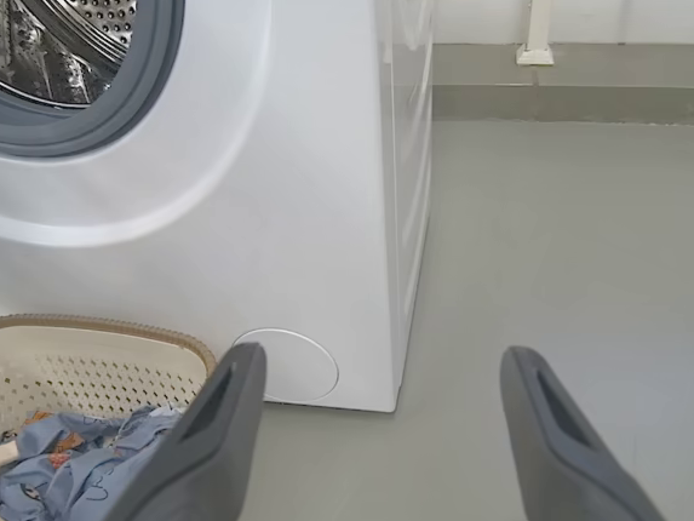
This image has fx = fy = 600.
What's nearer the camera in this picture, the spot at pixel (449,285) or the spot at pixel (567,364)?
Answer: The spot at pixel (567,364)
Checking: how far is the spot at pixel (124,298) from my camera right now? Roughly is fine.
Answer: 556 mm
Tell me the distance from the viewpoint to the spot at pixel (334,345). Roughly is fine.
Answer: 538 mm
